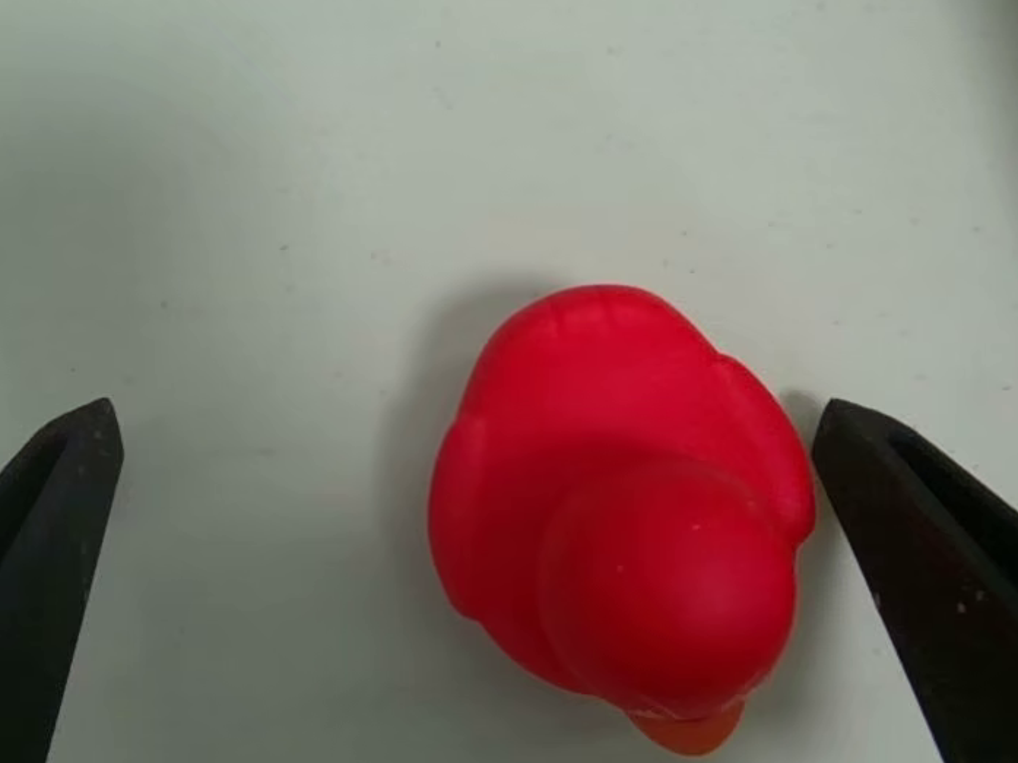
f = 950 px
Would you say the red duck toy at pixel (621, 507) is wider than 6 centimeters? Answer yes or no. No
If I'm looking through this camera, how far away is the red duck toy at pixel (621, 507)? 0.096 meters
